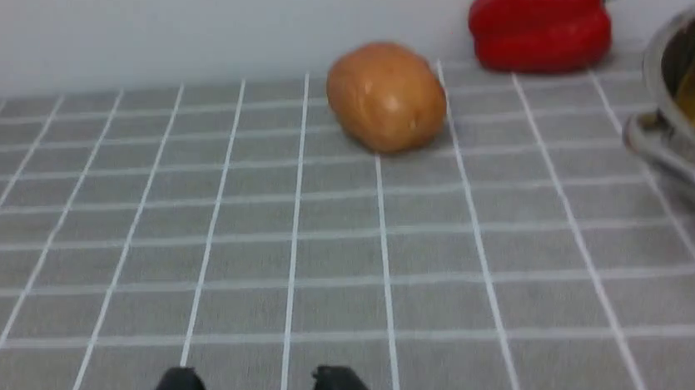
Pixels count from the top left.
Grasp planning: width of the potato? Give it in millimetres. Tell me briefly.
Best guess: 62 millimeters.
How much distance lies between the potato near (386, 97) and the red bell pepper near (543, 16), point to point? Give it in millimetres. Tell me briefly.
Straight line: 135 millimeters.
